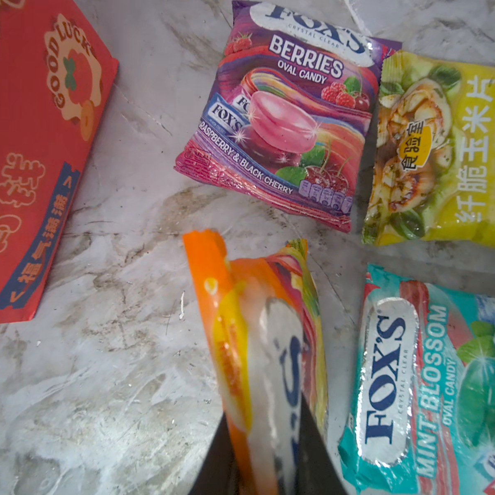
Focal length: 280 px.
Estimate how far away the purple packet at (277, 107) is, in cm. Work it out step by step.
Physical span ≈ 11.1 cm
Edges: (212, 87), (365, 135)
Span in the image = sqrt((365 - 212)^2 + (135 - 87)^2) = 160 px
Depth = focal length * physical span / span in the image = 280 * 11.1 / 160 = 19.4 cm
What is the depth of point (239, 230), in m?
0.215
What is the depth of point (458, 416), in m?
0.166
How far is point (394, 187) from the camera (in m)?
0.194
